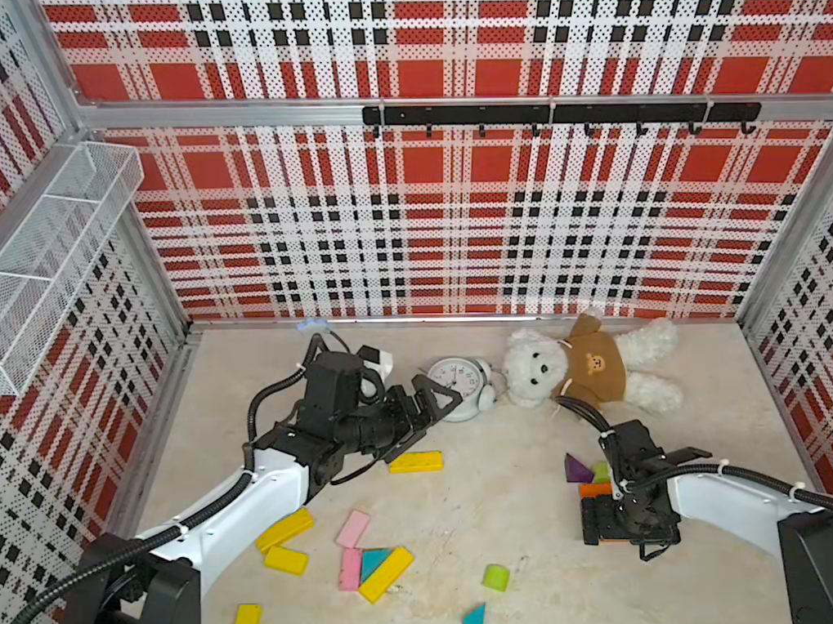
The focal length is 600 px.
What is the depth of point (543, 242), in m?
1.158
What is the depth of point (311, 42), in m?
0.850
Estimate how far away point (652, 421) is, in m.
1.067
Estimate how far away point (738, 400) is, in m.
1.102
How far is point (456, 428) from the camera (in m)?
1.076
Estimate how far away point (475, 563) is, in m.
0.913
